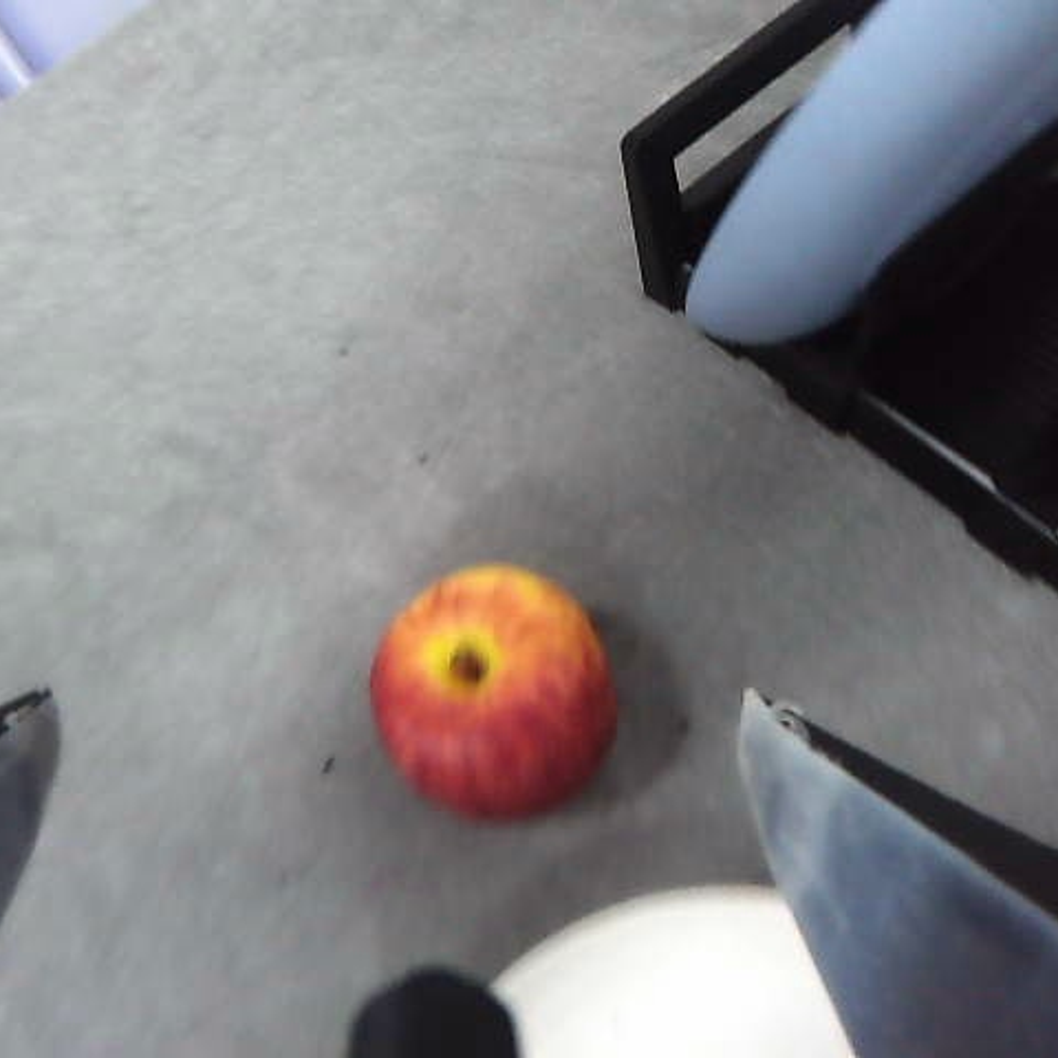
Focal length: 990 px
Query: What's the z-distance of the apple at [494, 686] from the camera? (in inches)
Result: 10.6 inches.
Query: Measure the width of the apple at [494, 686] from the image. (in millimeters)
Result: 67 millimeters.
